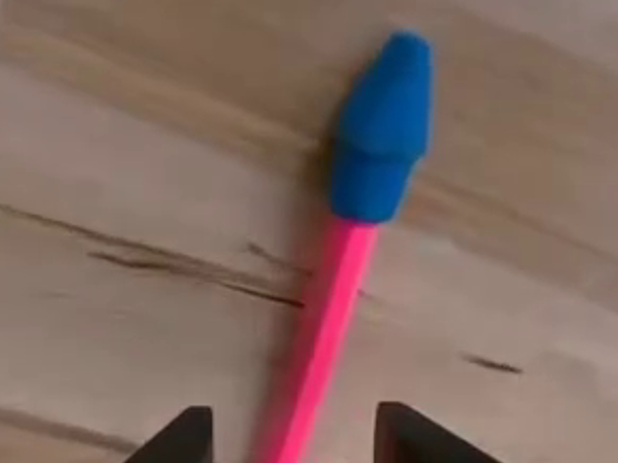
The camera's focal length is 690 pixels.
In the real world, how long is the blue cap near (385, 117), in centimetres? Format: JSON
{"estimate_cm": 2.7}
